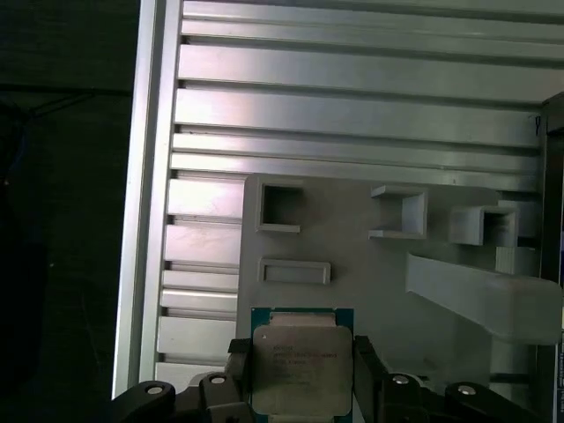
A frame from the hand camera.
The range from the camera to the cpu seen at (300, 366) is 0.148 meters.
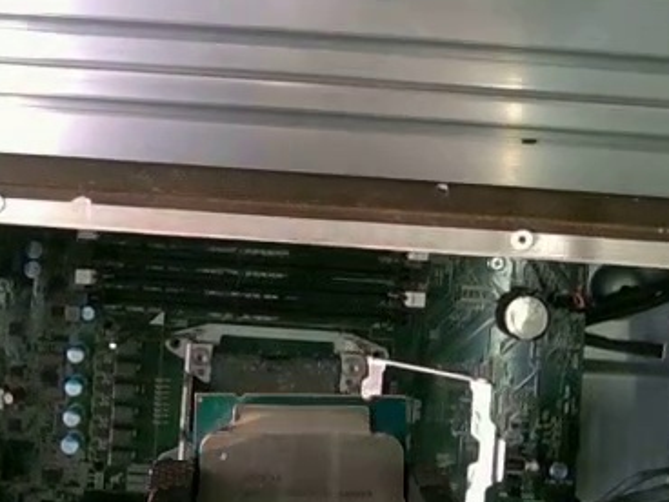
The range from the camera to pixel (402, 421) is 0.172 meters.
